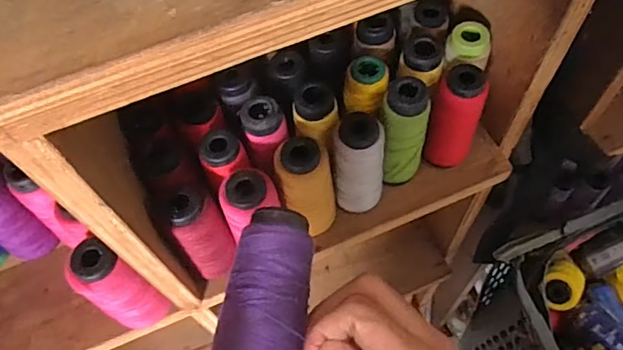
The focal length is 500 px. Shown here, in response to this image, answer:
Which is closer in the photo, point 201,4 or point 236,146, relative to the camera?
point 201,4

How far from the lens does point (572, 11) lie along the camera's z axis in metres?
0.348

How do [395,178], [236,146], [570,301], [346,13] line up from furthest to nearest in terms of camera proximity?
1. [570,301]
2. [395,178]
3. [236,146]
4. [346,13]

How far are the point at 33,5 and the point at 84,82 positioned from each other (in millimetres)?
46

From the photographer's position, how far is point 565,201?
0.749m

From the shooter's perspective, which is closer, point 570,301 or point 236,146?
point 236,146

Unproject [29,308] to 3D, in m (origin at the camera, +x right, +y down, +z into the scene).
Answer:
(-0.250, 0.119, 0.438)

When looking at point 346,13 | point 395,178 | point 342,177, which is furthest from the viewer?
point 395,178

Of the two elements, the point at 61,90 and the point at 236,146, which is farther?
the point at 236,146

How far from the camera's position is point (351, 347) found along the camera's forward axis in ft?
0.743

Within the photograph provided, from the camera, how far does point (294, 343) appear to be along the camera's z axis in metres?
0.231

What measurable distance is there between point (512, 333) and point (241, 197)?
46.0 centimetres

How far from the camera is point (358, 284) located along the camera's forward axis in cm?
24.6

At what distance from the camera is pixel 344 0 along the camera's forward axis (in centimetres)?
21.3

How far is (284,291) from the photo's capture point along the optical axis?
0.236 meters

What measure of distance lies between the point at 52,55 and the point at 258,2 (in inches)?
3.30

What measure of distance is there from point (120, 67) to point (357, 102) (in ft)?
0.830

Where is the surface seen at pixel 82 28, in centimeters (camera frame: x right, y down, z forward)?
(-9.2, -5.9, 20.1)

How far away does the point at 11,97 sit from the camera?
0.186m

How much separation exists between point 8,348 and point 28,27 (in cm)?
33.6

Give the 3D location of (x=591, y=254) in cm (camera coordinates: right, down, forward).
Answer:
(37.4, 10.6, 66.7)

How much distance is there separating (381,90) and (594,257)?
1.476 feet

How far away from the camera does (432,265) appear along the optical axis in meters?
0.769
